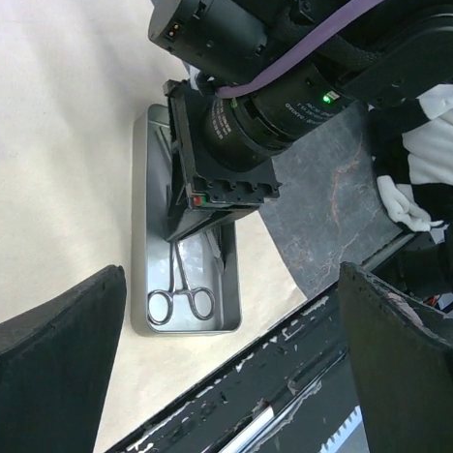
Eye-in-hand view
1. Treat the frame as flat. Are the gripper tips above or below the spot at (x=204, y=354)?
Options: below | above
above
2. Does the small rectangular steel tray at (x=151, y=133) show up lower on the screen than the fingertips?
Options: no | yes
no
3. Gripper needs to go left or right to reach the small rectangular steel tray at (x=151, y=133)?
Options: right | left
left
